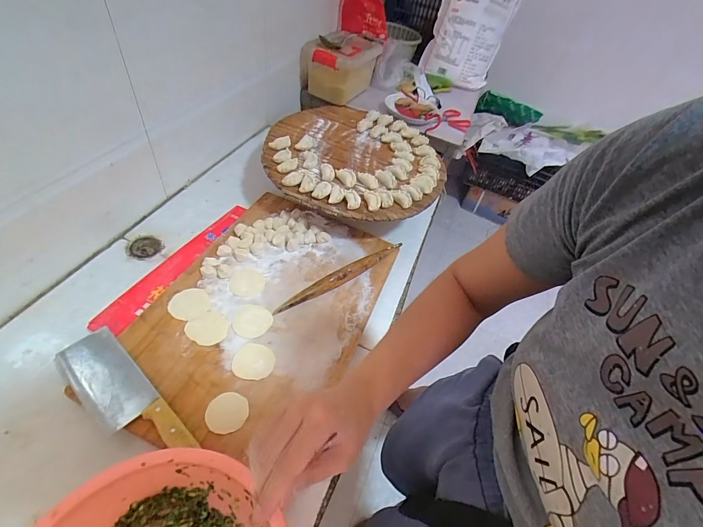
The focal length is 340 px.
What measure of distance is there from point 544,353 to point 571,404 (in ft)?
0.14

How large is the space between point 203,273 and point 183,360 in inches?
7.12

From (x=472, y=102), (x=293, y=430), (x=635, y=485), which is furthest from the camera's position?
(x=472, y=102)

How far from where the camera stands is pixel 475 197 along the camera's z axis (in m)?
2.11

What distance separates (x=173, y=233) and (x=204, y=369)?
36.5 cm

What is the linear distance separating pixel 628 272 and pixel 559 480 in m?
0.15

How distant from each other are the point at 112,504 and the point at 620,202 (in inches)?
23.93

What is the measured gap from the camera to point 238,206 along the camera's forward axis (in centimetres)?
85.2

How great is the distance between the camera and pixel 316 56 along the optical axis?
1053 mm

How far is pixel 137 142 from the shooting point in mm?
694

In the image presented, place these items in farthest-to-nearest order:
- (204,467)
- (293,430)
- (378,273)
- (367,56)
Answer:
(367,56)
(378,273)
(204,467)
(293,430)

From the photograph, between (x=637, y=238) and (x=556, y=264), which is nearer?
(x=637, y=238)

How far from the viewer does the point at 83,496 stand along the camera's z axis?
380mm

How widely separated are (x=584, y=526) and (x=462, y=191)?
2.20 m

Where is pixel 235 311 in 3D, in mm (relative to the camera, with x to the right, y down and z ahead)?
(-218, 90, 635)

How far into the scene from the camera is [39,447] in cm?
47.1

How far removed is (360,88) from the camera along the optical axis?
1224mm

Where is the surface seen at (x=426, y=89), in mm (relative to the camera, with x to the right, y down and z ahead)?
(291, -669, 1306)

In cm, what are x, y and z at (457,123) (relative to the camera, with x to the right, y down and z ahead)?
(38.8, -50.9, 123.5)

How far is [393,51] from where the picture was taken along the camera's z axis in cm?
124.1

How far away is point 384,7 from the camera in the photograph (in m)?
1.24

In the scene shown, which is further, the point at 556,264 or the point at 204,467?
the point at 204,467

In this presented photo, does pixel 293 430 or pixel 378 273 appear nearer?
pixel 293 430
